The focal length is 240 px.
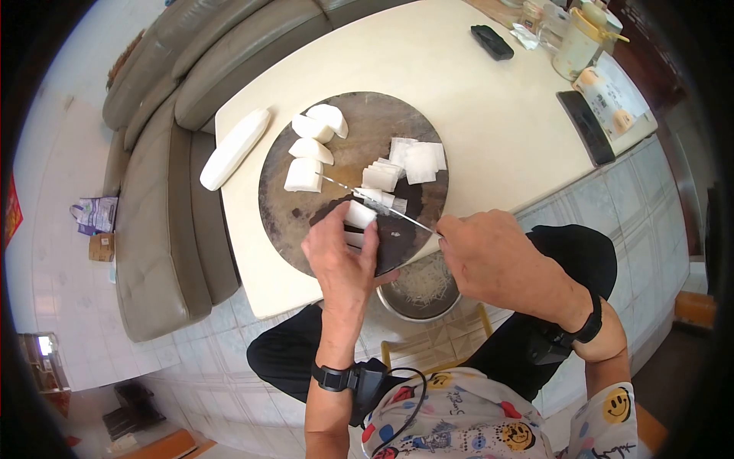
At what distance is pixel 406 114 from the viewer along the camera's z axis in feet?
1.04

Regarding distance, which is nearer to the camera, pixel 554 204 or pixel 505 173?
pixel 505 173

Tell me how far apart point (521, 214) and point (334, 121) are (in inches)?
28.16

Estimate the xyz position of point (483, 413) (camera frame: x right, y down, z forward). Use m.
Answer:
(0.174, 0.252, 0.246)

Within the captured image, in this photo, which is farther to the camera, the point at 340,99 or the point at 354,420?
the point at 354,420

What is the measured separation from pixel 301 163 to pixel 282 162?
63 mm

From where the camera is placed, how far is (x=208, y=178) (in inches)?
16.26

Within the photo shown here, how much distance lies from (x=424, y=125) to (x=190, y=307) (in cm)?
86.7

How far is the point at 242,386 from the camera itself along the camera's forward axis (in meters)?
1.00

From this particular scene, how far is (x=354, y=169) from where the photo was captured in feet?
1.09

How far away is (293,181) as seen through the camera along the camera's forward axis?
1.091 feet

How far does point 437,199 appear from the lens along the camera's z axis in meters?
0.30

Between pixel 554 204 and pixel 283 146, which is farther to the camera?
pixel 554 204

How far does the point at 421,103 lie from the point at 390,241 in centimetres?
25.4

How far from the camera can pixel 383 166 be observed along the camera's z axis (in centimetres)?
30.8

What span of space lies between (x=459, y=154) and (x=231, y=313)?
1197 millimetres

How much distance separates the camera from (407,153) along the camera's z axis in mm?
298

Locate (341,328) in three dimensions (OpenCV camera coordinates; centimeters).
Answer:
(-2.9, 10.4, 26.9)

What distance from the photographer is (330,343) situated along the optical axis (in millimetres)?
275

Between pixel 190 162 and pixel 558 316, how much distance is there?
1.34 metres

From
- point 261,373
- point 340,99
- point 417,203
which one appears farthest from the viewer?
point 261,373

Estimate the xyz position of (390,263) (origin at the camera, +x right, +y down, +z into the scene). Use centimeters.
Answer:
(3.4, 2.9, 31.7)

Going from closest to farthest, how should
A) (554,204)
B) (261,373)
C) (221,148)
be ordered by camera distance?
(221,148) < (261,373) < (554,204)
